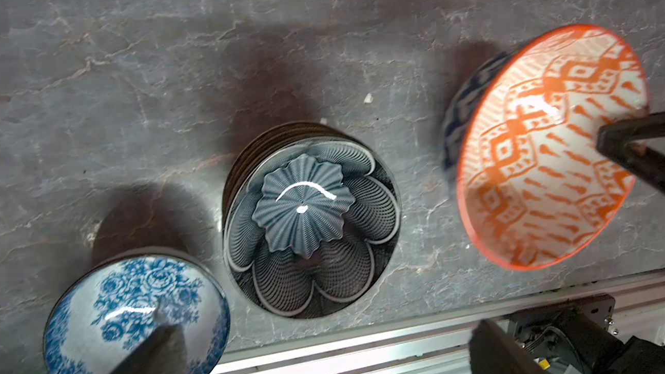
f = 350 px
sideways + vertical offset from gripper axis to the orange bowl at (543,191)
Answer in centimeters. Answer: right by 13.5 centimeters, down by 3.4 centimeters
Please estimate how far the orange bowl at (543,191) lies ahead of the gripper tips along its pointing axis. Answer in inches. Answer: ~4.6 inches
